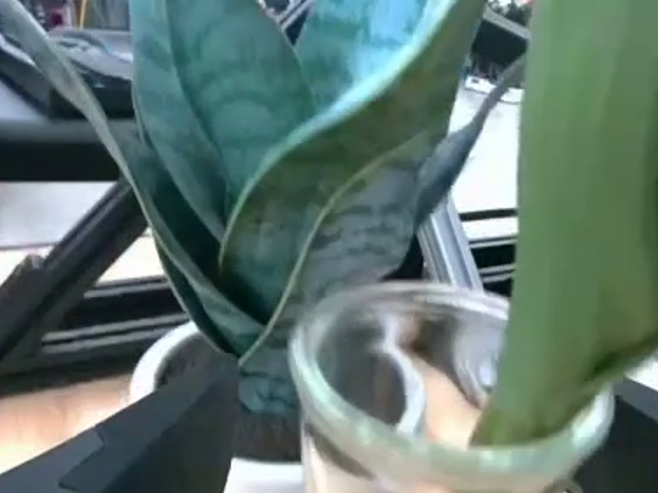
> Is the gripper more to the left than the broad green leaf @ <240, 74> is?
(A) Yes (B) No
B
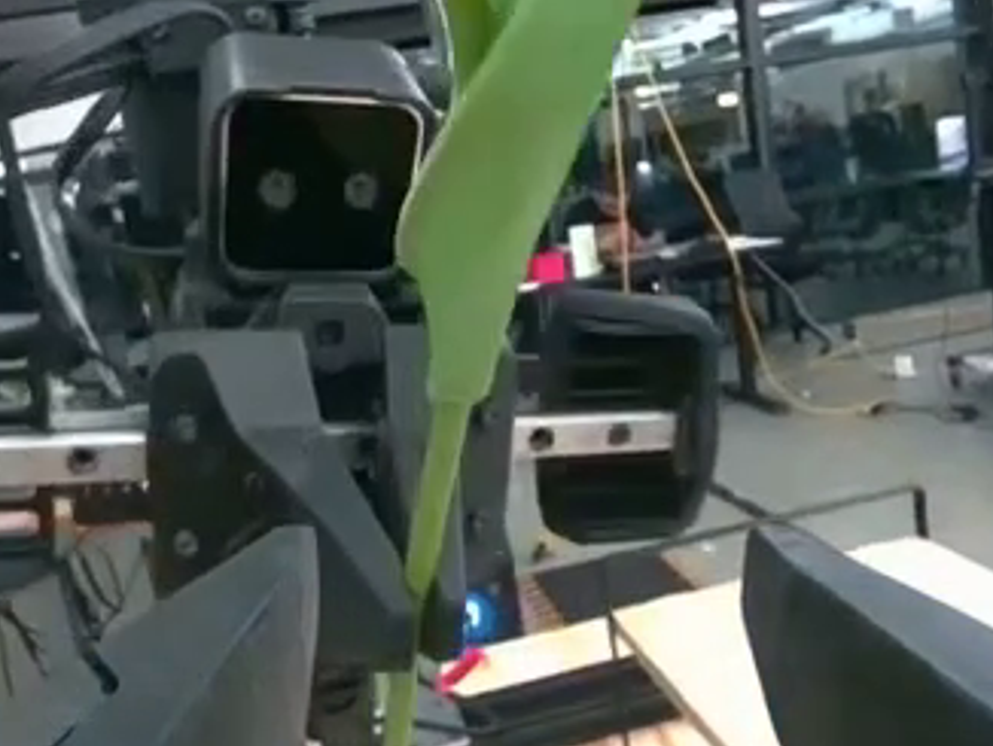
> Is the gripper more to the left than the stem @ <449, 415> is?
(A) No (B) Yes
A
